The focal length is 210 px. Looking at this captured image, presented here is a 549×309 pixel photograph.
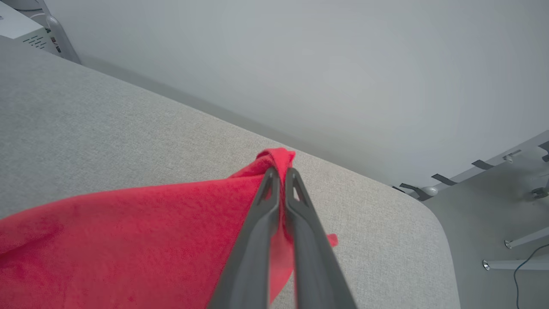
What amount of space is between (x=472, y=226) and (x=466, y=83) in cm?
89.7

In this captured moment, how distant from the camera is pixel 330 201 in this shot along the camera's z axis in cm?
32.9

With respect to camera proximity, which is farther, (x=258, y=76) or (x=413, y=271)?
(x=258, y=76)

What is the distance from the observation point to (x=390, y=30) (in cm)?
32.9

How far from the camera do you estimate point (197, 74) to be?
1.745ft

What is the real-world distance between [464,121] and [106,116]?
2.074ft

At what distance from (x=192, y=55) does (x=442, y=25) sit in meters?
0.486

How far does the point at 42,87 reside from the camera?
299 millimetres

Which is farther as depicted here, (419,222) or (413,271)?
(419,222)

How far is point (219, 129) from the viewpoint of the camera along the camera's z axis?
358mm

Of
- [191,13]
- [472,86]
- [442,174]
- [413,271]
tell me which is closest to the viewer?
[413,271]

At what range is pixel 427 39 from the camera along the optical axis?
32.2 cm

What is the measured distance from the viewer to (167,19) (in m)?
0.440

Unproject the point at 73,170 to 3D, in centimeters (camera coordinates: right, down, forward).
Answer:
(-24.4, 2.0, 24.7)

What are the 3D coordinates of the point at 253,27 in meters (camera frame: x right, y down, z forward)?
(-0.038, -0.240, 0.396)

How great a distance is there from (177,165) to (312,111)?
13.21 inches

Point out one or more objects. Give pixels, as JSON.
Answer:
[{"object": "garment", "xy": [128, 231]}]

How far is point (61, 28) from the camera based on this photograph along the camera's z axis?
0.565m
